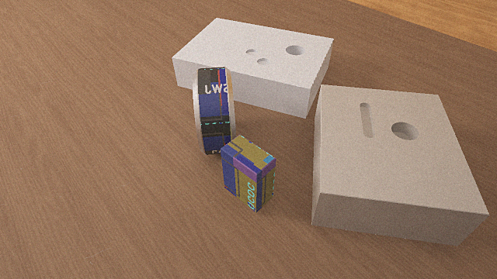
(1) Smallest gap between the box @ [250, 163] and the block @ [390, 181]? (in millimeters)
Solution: 36
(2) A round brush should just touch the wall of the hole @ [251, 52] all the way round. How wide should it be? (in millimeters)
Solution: 15
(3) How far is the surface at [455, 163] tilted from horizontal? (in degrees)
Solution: 0
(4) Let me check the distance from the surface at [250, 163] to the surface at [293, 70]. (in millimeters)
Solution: 158
